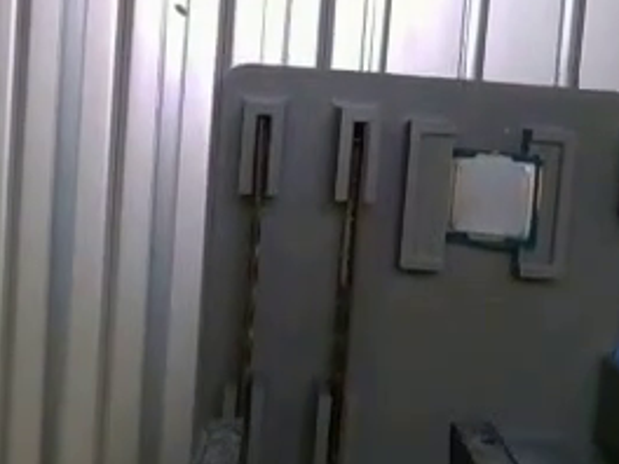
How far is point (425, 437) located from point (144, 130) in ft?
0.550

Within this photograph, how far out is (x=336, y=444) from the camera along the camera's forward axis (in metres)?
0.366

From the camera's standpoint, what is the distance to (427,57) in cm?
36.8

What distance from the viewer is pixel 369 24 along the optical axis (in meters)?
0.366

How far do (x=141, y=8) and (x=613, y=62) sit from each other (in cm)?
18.9

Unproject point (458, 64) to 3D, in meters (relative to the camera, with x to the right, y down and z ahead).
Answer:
(0.059, -0.067, 0.369)

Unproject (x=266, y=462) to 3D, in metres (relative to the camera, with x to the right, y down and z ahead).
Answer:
(-0.018, 0.093, 0.377)

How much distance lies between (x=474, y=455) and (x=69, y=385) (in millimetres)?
266

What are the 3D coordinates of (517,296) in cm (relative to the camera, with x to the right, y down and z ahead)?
(8.3, 2.6, 37.5)

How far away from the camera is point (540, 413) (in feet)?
1.254

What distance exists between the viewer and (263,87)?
0.358 m

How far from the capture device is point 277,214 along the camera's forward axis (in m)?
0.364

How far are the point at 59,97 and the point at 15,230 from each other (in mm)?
56

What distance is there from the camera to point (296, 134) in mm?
360

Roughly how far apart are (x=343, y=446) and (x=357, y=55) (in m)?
0.153

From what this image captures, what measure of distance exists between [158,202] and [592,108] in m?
0.176

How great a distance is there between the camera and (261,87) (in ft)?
1.176

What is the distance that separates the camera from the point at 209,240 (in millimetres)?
368
